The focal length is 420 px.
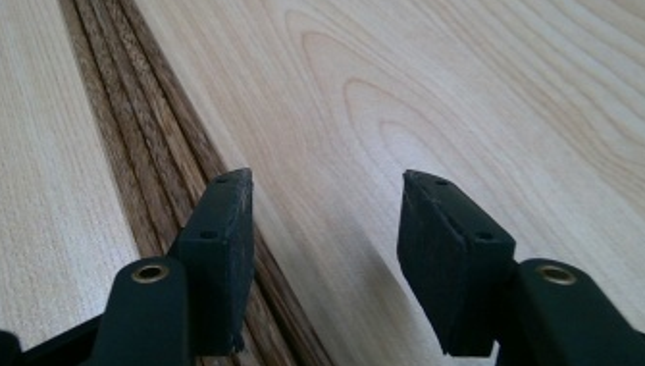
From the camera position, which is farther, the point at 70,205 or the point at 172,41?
the point at 172,41

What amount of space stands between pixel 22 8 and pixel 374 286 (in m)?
0.185

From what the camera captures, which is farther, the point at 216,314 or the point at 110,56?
the point at 110,56

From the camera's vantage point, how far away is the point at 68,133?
138mm

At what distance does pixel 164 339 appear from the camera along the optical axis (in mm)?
53

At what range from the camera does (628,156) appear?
137mm

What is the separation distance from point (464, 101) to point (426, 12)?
46 millimetres

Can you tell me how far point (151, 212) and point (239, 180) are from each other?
0.139 ft

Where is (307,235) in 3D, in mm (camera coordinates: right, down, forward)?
(-5, 15, 122)

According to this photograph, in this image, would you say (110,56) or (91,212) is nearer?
(91,212)

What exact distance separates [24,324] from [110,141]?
2.35 inches

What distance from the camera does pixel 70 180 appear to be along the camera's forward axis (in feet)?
0.424

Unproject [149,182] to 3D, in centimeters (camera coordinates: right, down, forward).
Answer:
(-5.3, 0.0, 12.5)

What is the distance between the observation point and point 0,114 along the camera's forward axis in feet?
0.467

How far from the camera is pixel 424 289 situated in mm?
88

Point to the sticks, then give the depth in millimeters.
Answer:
(124, 116), 138 millimeters

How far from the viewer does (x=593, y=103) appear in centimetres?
14.8

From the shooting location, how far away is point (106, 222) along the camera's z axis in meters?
0.122
